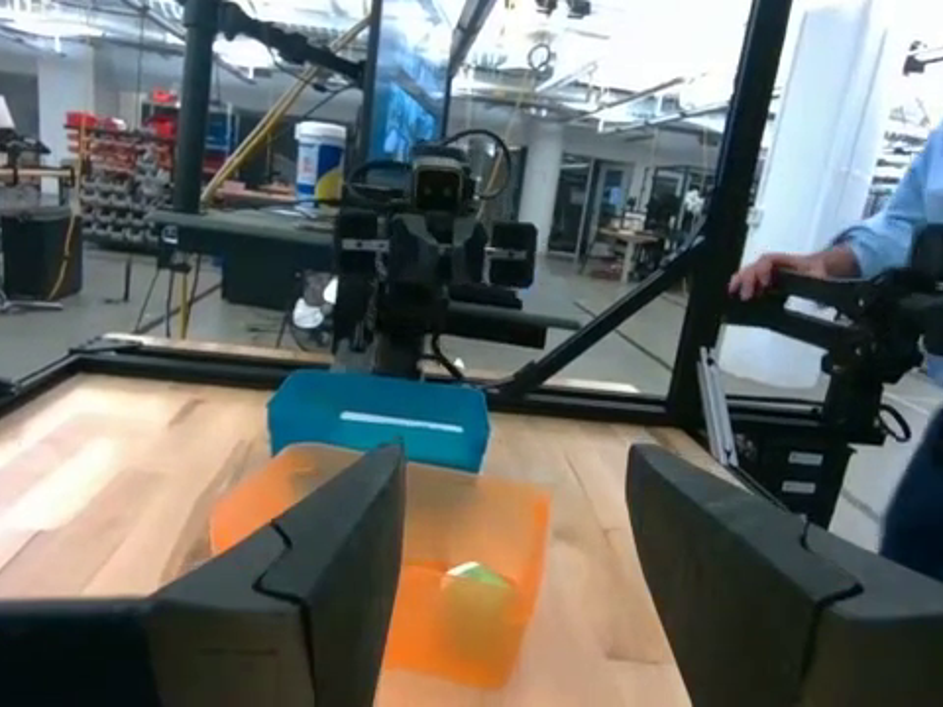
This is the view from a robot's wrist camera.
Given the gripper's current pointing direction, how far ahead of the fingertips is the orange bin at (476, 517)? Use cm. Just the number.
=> 26.0
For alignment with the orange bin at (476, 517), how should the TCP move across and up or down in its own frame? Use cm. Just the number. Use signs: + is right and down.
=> [-0.1, 18.4]
